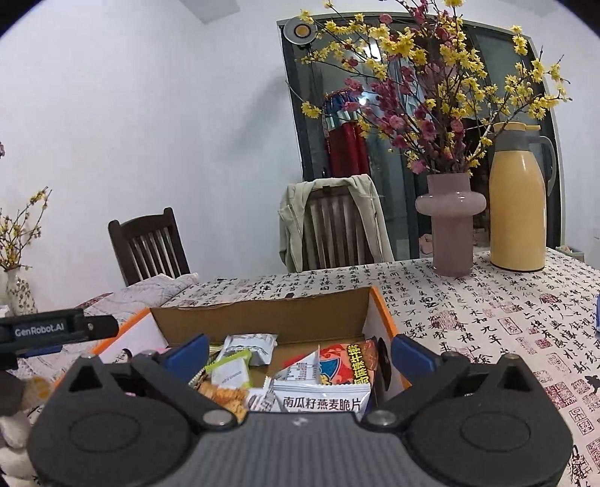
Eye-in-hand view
(1) For the pink vase at <449, 221> and the red packet at <348, 360>, which is farther from the camera?
Solution: The pink vase
(2) What's the camera's distance to the yellow thermos jug at <517, 210>? Round it.
Solution: About 43 cm
(3) Which has the lower depth value, point <104, 142> or point <157, 223>?
Solution: Point <104, 142>
(4) camera to point <533, 364> distance pls
Round it.
Solution: About 21 cm
(5) what is distance between point <533, 364> and the red packet at <348, 360>
Round it.
Solution: About 21 cm
(6) Tell me: point <308, 207> or point <219, 383>, which is nearer the camera?
Solution: Point <219, 383>
(7) How much distance separates the camera from point <264, 53>? Round it.
Solution: About 162 cm
